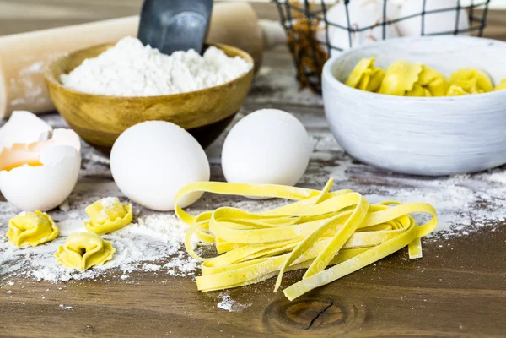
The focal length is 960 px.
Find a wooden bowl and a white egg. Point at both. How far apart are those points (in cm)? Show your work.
Wooden bowl: pixel (144, 108), depth: about 60.5 cm
White egg: pixel (158, 164), depth: about 56.8 cm
Offset across the image: about 3.7 cm
Depth offset = 60.5 - 56.8 = 3.7 cm
Total distance = sqrt(offset across the image^2 + depth offset^2) = sqrt(3.7^2 + 3.7^2) = 5.2 cm
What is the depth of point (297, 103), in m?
0.757
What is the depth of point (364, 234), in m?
0.537
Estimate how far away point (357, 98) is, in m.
0.599
